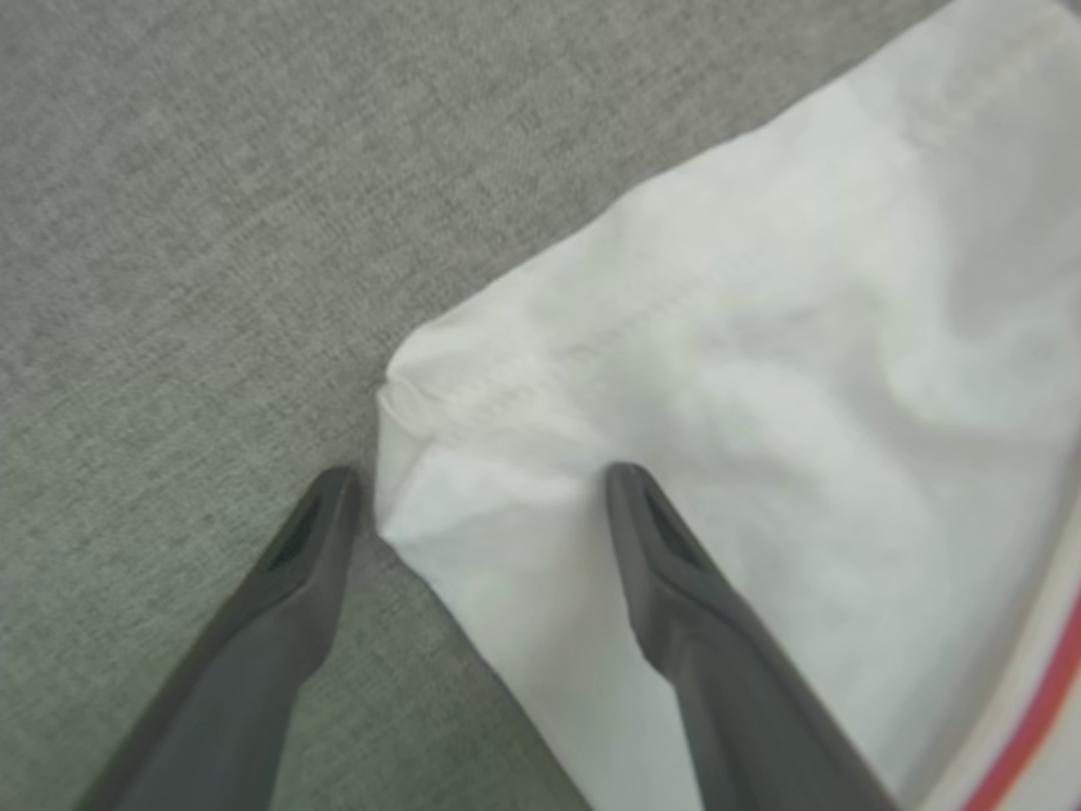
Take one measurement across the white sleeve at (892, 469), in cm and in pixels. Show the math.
Actual size: about 9.4 cm
Edges: (691, 158), (1008, 649)
Size in the image = sqrt((1008 - 691)^2 + (649 - 158)^2) = 584 px
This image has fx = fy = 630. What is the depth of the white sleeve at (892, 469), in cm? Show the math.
Distance from the camera = focal length * actual size / size in the image = 630 * 9.4 / 584 = 10.1 cm
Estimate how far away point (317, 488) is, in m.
0.09
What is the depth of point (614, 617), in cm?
9.5
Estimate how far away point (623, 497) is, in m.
0.09
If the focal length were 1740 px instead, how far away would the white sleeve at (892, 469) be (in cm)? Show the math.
Distance from the camera = focal length * actual size / size in the image = 1740 * 9.4 / 584 = 28.0 cm
